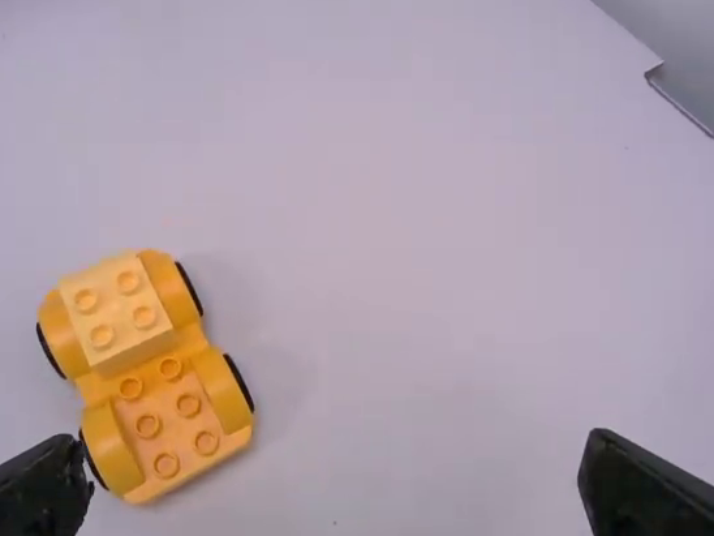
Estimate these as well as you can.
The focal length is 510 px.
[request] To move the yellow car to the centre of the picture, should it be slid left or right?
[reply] right
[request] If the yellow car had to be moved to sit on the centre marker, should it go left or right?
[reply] right
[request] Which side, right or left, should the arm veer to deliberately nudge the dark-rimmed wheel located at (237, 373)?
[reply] left
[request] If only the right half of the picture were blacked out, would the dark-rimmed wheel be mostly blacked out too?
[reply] no
